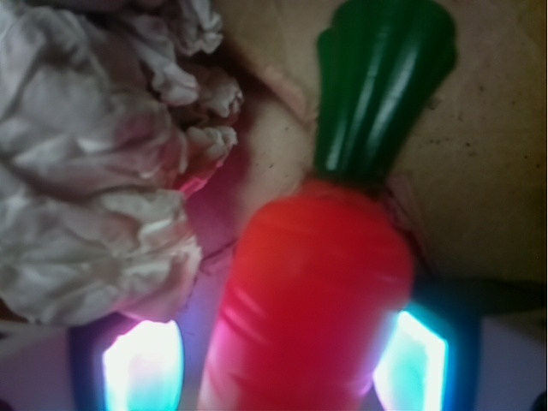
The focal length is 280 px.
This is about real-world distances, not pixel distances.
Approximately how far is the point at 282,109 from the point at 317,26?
2.0 cm

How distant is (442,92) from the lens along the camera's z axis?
0.197 feet

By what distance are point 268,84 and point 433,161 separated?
0.041 metres

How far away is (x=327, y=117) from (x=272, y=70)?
0.019 m

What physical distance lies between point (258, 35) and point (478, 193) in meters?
0.062

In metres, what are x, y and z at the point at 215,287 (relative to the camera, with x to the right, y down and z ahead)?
(-0.010, 0.018, 0.066)

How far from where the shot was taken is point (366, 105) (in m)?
0.053

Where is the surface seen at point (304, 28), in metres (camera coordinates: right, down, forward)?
(0.010, -0.041, 0.062)

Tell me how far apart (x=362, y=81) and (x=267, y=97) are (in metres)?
0.022

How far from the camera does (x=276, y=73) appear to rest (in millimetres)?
64

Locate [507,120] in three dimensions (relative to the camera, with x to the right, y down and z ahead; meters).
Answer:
(0.057, -0.021, 0.060)

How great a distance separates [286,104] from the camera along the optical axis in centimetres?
6.5

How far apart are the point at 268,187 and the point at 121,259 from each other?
0.115ft

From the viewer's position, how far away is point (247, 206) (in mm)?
66

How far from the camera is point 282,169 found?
2.56 inches

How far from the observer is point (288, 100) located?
0.065m

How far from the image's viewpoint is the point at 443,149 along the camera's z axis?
61 millimetres

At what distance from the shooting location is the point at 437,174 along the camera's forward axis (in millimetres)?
60
